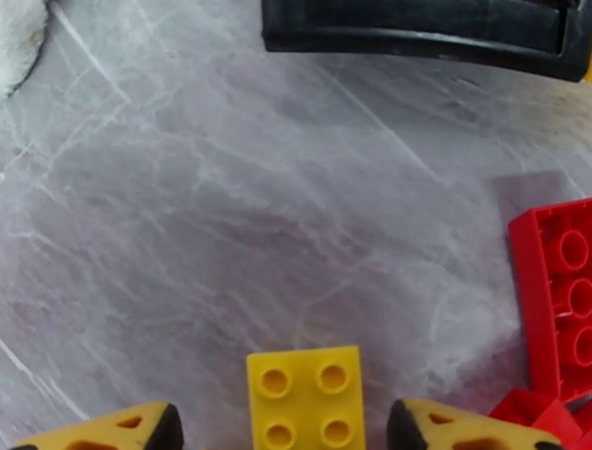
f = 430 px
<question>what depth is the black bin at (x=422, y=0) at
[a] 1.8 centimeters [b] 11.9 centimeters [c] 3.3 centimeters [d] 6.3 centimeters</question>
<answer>[b]</answer>
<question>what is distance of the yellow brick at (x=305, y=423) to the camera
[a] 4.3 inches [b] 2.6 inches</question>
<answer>[a]</answer>
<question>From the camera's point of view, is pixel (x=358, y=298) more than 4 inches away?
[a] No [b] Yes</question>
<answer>[b]</answer>
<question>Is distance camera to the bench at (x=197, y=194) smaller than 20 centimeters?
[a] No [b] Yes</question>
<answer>[b]</answer>
